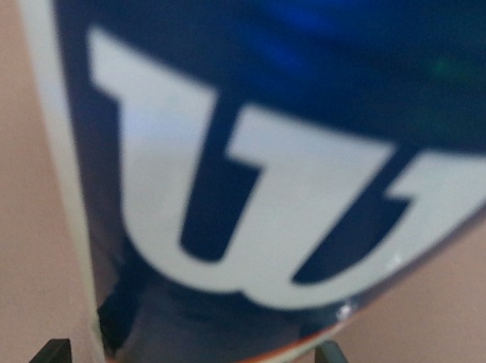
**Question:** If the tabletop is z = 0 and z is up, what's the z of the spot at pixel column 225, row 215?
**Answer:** about 11.7 cm

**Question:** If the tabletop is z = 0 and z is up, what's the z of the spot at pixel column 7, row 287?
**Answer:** about 0.0 cm

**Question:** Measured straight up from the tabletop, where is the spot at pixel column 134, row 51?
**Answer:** about 14.0 cm

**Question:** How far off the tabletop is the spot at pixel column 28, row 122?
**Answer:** about 0.0 cm

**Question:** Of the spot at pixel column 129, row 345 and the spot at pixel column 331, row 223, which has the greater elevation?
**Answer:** the spot at pixel column 331, row 223

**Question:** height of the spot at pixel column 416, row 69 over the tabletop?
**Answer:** about 14.3 cm

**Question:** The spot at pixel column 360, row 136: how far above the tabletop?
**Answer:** about 13.2 cm

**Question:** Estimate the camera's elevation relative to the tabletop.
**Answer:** about 20.6 cm

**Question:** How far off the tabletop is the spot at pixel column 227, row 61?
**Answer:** about 14.4 cm

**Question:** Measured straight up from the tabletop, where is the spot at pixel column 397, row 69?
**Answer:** about 14.4 cm

